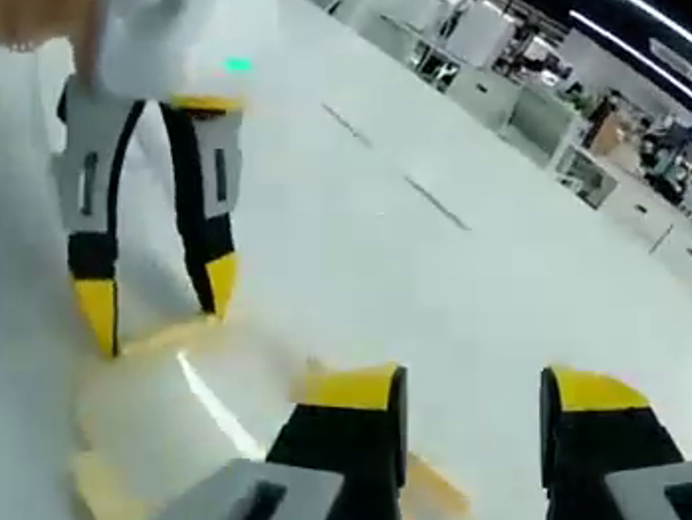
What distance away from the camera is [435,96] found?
1.03 metres

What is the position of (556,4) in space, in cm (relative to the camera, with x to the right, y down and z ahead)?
(218.6, -280.6, 354.6)

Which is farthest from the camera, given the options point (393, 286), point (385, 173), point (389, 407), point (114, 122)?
point (385, 173)

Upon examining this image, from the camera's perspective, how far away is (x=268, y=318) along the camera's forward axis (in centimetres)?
25.9

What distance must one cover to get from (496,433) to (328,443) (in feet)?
0.71

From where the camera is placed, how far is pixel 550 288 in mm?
460

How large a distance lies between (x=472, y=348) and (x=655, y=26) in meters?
4.79

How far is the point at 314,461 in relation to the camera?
0.08 m

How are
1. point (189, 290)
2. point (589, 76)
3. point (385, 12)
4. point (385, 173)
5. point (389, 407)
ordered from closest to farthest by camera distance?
1. point (389, 407)
2. point (189, 290)
3. point (385, 173)
4. point (385, 12)
5. point (589, 76)

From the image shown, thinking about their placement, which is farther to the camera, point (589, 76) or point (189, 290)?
point (589, 76)

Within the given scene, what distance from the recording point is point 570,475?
0.06m

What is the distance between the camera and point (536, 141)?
194.2 cm

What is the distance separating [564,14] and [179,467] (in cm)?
498.3

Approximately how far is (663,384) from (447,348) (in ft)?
1.03

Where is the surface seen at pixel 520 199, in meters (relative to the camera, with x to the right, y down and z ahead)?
(0.302, -0.103, 0.677)

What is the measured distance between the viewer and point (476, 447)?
242 millimetres

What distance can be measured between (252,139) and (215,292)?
238mm

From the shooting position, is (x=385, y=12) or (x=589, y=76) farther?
(x=589, y=76)

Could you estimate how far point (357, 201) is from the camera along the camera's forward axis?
0.42m

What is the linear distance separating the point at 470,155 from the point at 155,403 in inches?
27.30

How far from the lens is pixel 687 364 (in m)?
0.45

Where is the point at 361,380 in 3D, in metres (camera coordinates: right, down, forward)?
(0.003, 0.031, 0.107)

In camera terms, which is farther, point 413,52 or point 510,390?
point 413,52
